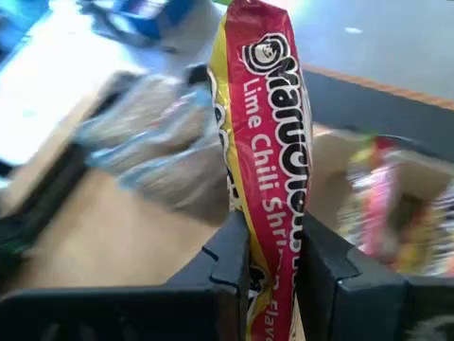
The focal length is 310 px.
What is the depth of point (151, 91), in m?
0.345
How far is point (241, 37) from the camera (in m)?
0.095
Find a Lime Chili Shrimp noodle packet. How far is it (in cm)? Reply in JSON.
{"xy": [258, 89], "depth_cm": 9.2}
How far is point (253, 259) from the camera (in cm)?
8.8
